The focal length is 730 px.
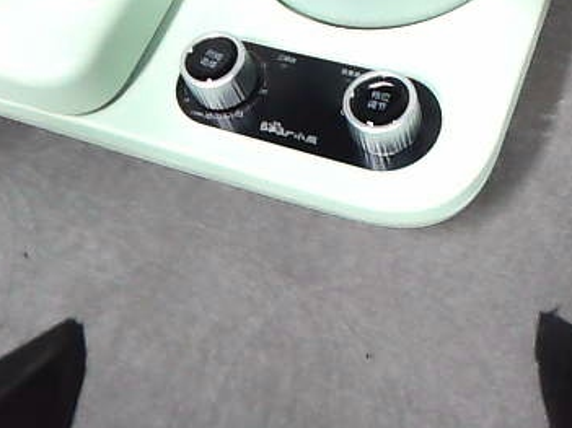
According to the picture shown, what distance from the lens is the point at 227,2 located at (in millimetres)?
386

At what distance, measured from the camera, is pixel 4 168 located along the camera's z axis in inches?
17.66

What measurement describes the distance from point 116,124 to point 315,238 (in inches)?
4.59

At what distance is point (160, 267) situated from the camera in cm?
39.5

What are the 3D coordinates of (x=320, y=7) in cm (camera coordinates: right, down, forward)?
(1.7, -10.1, 35.1)

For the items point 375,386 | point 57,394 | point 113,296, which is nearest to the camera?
point 57,394

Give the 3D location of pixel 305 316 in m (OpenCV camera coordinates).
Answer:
(0.010, 0.050, 0.365)

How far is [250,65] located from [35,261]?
16.9 cm

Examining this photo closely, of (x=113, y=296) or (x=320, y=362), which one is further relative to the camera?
(x=113, y=296)

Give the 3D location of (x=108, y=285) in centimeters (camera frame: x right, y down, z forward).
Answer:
(-9.4, 3.8, 39.8)

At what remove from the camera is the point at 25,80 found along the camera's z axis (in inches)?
14.29

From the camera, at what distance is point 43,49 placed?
1.182 ft

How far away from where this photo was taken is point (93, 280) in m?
0.40

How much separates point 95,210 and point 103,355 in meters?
0.08

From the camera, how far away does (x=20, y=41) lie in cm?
36.7

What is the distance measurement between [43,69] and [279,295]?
0.527 ft

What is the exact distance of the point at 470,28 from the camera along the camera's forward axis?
0.34m

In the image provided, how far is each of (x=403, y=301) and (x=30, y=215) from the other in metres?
0.22

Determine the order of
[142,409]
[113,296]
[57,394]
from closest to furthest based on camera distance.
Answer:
[57,394] < [142,409] < [113,296]

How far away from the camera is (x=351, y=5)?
34.1cm

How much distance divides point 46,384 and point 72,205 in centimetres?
32.9

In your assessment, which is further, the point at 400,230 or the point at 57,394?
the point at 400,230

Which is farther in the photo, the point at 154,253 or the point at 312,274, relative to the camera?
the point at 154,253
